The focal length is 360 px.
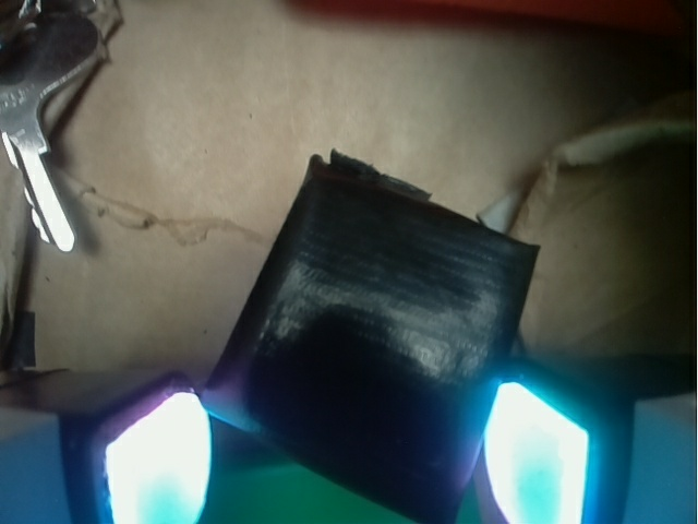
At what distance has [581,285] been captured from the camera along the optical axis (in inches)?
3.15

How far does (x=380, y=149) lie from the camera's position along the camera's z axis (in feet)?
0.26

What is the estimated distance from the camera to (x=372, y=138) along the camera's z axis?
0.08 m

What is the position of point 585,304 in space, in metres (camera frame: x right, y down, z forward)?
(0.059, 0.009, 0.081)

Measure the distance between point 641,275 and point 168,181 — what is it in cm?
11.1

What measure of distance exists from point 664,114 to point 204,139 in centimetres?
8.9

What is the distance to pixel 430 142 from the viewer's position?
7.8cm

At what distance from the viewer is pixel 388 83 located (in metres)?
0.08

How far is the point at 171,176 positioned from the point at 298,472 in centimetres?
7.4

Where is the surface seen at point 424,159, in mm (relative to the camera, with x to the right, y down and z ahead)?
(21, -24, 79)

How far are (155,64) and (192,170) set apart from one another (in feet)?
0.08

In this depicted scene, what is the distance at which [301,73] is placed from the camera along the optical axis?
0.08 meters

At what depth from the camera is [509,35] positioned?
0.08 m

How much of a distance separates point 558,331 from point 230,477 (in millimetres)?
85

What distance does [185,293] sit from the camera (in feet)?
0.26

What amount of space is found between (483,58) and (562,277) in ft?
0.17

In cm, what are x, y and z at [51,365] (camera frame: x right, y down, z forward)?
(-6.5, 2.3, 7.9)

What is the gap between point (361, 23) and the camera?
0.07 m
